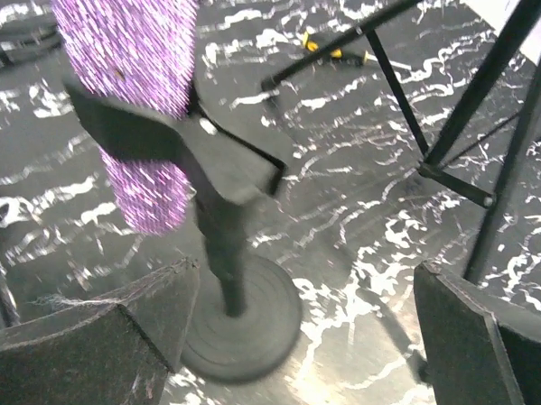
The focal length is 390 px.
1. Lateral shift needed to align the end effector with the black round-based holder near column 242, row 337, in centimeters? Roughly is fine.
6 cm left
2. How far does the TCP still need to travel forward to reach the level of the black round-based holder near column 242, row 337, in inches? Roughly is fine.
2 in
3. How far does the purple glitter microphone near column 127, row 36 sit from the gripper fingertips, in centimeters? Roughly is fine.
9 cm
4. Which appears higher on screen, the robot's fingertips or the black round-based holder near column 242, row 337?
the robot's fingertips
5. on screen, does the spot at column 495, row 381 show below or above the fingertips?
below
